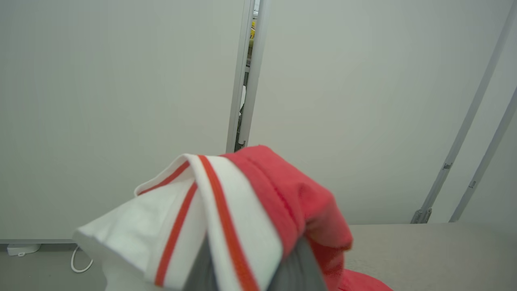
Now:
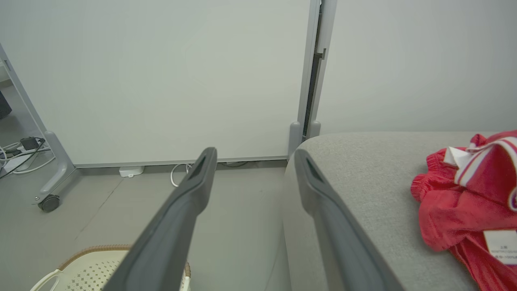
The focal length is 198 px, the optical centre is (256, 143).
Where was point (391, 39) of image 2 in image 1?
[297, 138]
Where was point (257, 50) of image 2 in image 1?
[179, 138]
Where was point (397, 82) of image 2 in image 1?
[305, 170]
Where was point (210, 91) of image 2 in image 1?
[127, 170]
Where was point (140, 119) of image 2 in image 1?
[40, 194]
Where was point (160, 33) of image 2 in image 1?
[77, 115]
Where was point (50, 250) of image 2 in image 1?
out of view
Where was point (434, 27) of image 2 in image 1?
[329, 131]
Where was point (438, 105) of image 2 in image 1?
[340, 188]
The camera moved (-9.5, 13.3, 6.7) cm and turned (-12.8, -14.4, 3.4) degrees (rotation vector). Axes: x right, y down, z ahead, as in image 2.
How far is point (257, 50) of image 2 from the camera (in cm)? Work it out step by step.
Match in image 1: (179, 138)
Lens distortion: small
Corrected for the turn = (179, 138) rotated by (12.8, 14.4, -3.4) degrees = (230, 97)
Parallax in y = 97 - 50 = 47 px
Pixels from centre = 97 - 143 = -46 px
Depth = (focal length · move down - pixels from centre · move ahead) / parallax = (198 · 13.3 - (-46) · 6.7) / 47 = (2633.4 - (-308.2)) / 47 = 2941.6 / 47 = 62.6 cm
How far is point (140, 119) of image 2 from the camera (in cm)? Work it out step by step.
Match in image 1: (40, 194)
Lens distortion: too large to triangulate
Depth by eye ≈ 71.6 cm
